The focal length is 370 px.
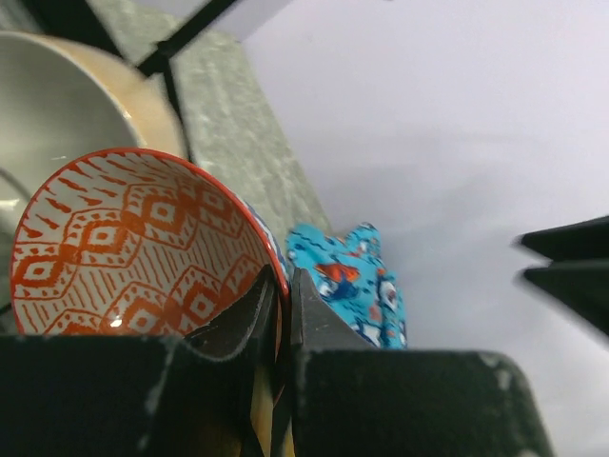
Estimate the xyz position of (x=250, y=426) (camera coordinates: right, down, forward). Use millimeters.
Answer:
(-9, 34, 64)

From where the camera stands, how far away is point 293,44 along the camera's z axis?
2.002ft

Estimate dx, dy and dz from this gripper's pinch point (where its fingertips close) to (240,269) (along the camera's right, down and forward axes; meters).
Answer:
(-0.021, -0.001, 0.012)

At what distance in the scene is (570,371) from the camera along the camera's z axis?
24.60 inches

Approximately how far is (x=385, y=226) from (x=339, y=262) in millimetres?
178

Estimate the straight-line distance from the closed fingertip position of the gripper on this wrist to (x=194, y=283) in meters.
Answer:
0.052

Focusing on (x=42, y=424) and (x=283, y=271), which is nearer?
(x=42, y=424)

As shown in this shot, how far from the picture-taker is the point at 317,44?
0.598 m

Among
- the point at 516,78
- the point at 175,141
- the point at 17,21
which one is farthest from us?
the point at 516,78

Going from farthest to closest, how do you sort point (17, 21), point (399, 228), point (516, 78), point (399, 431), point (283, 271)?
point (399, 228) > point (516, 78) > point (17, 21) > point (283, 271) > point (399, 431)

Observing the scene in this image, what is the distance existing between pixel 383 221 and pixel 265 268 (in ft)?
1.756

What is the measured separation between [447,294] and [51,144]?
2.032ft

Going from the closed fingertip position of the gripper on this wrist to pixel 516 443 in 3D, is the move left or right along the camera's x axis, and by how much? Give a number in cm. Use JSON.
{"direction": "right", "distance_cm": 2.3}

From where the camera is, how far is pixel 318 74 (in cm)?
61.2

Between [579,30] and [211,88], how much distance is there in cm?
49.0

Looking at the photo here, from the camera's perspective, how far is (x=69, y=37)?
254mm

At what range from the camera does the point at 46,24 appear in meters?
0.253

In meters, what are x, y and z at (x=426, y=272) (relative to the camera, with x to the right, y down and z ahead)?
(0.217, 0.073, 0.653)

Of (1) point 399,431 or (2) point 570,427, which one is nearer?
(1) point 399,431

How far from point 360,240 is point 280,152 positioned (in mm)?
185

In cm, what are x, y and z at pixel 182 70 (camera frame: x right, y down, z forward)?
(-14.2, -18.8, 43.6)

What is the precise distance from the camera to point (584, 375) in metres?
0.620

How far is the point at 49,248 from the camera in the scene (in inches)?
6.25

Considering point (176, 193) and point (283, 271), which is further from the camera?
point (176, 193)

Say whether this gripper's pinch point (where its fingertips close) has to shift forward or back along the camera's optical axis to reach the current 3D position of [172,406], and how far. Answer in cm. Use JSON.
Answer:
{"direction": "back", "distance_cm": 11.6}

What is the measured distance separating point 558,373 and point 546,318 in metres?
0.108

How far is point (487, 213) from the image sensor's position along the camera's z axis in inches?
23.37
